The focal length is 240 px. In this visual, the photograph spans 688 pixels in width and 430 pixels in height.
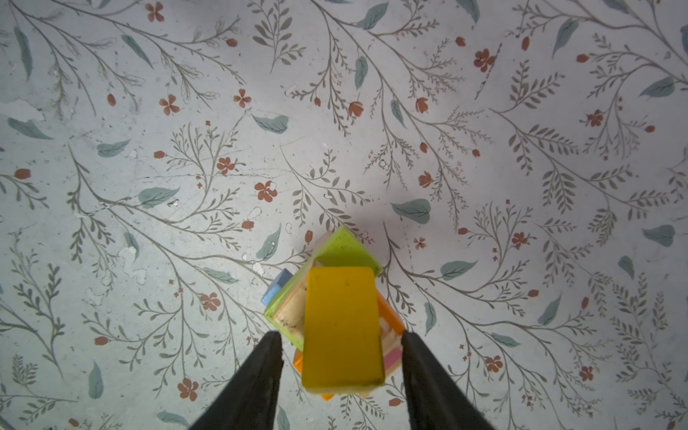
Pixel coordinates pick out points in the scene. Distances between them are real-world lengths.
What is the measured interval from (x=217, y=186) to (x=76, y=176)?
105 mm

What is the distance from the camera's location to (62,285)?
0.619ft

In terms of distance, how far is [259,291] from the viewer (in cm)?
19.8

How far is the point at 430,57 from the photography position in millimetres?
191

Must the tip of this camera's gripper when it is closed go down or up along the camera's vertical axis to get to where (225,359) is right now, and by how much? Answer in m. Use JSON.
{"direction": "down", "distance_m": 0.068}

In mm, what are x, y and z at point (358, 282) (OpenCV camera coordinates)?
(7, 28, 98)

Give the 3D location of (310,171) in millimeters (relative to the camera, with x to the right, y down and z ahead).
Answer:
(-25, -29, 193)

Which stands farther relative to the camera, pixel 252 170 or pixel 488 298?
pixel 488 298

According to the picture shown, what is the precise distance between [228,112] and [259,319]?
158mm

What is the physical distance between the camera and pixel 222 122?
0.186 metres

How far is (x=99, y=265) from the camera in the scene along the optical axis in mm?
189

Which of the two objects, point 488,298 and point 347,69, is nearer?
point 347,69

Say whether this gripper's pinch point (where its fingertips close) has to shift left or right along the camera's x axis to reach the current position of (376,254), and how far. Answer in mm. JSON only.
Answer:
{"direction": "right", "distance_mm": 30}

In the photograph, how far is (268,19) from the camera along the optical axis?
18.2 cm

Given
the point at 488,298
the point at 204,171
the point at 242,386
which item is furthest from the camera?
the point at 488,298

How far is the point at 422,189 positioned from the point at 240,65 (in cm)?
16.9

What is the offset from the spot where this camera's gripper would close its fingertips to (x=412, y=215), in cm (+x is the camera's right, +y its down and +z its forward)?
(6.0, -4.6, 10.6)

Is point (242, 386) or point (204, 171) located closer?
point (242, 386)

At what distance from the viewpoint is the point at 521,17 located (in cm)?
19.3

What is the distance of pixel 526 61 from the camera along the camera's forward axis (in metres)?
0.196

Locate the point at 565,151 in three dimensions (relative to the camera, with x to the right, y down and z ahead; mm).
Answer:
(190, -46, 204)

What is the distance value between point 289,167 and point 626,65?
292 mm

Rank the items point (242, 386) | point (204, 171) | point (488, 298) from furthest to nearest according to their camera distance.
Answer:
point (488, 298) > point (204, 171) > point (242, 386)

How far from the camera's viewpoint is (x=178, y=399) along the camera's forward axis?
20.1 centimetres

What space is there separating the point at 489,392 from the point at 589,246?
15.1 cm

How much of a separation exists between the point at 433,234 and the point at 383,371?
0.139m

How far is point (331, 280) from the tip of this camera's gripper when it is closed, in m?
0.024
